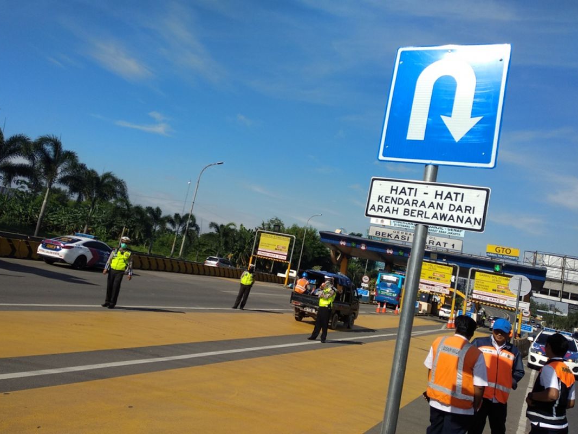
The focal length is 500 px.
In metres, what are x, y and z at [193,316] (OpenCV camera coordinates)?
(-2.76, 2.87, 14.51)

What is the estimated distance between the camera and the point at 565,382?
505 centimetres

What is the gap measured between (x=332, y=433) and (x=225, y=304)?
1486 centimetres

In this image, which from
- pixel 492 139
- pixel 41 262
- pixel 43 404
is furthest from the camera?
pixel 41 262

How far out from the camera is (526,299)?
49.8 m

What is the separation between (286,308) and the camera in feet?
81.6

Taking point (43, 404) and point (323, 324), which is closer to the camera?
point (43, 404)

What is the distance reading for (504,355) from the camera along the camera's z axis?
5819 mm

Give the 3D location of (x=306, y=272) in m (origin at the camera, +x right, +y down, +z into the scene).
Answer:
(0.73, 2.29, 20.78)

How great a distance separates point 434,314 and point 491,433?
177 ft

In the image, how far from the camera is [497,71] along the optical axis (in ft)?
12.3

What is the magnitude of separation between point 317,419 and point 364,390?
2.74 meters

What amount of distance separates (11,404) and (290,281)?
1950 inches

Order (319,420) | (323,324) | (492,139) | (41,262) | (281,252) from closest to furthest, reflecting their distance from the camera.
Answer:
(492,139) → (319,420) → (323,324) → (41,262) → (281,252)

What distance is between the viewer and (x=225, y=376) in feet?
25.6

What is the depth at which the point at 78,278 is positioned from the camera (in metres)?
19.4

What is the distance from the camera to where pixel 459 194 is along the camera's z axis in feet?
11.6

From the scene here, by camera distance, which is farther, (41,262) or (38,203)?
(38,203)

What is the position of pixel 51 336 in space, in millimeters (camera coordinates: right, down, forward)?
(-3977, 1994, 8408)

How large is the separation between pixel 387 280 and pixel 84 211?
41691 millimetres

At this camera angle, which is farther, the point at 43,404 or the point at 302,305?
the point at 302,305

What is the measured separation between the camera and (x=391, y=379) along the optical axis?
3386mm

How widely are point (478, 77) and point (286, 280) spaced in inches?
1753
